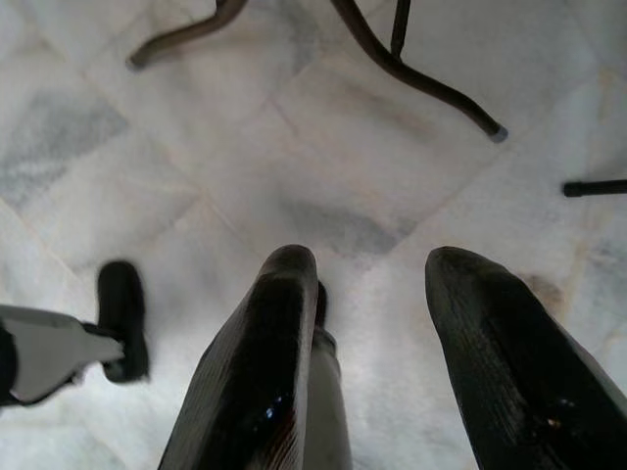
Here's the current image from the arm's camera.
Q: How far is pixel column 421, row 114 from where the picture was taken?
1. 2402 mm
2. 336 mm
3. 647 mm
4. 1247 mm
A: 3
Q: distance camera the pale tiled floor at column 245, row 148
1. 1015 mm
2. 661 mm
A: 2
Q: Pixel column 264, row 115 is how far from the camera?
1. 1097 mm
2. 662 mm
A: 2
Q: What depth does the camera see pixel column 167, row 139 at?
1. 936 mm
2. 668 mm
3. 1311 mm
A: 2
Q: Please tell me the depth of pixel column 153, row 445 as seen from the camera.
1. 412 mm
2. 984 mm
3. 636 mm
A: 3
